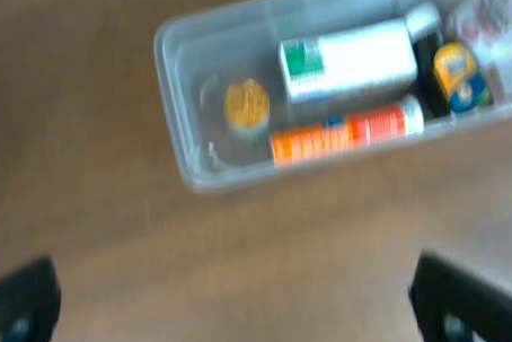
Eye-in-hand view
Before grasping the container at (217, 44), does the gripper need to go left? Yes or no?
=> yes
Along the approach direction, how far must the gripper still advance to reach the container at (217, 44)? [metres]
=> roughly 0.262m
